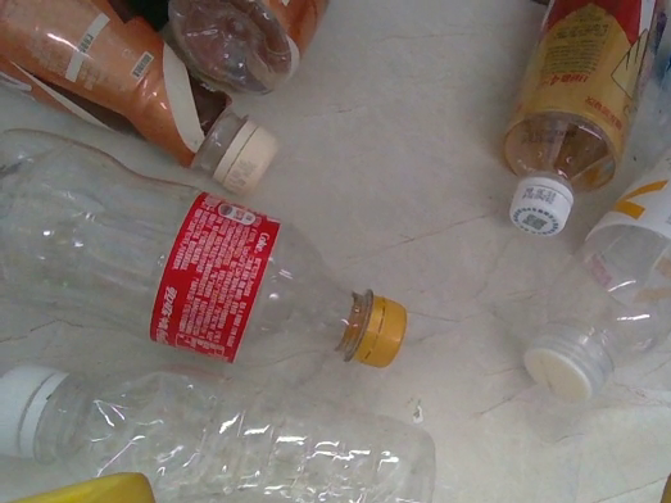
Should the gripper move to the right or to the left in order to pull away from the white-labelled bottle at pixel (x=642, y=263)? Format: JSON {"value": "left"}
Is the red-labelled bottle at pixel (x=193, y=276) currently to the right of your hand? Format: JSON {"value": false}
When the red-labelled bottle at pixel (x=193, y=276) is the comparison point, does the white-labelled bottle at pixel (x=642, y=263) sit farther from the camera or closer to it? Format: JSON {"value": "farther"}
